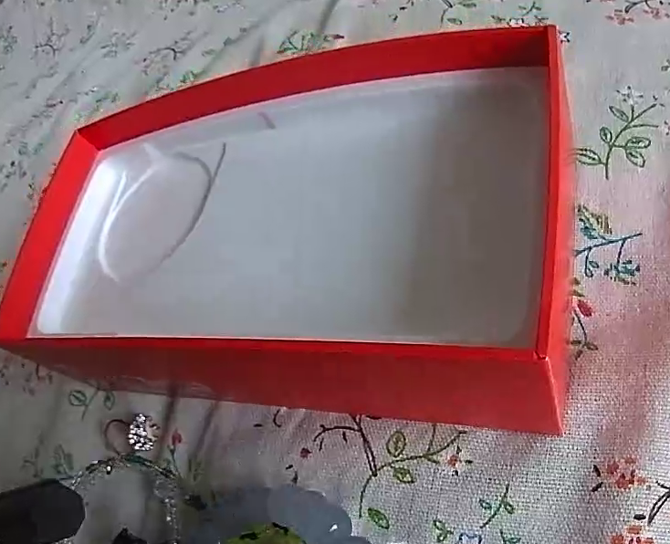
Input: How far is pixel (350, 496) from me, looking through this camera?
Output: 146 millimetres.
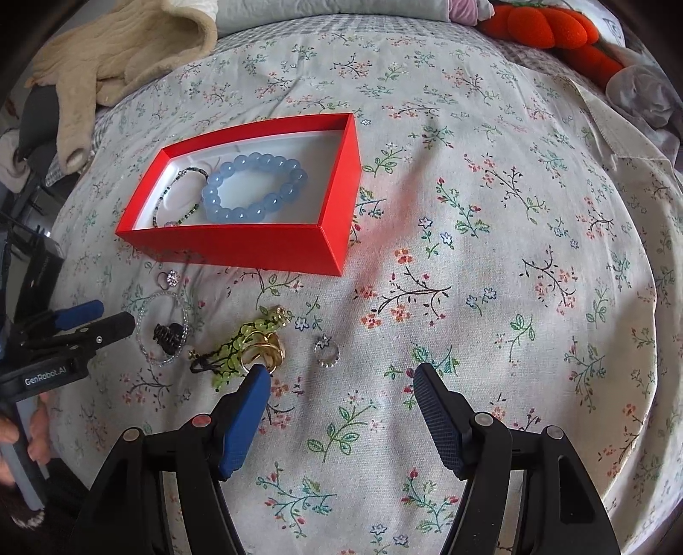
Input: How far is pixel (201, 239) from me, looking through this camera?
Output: 139 millimetres.
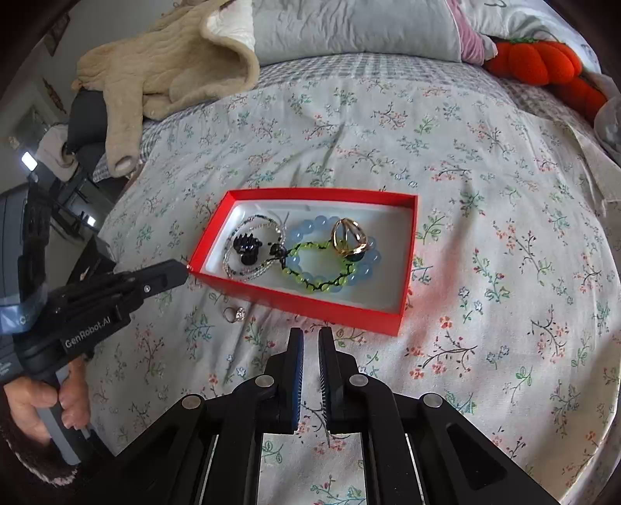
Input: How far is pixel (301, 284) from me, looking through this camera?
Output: 166 millimetres.
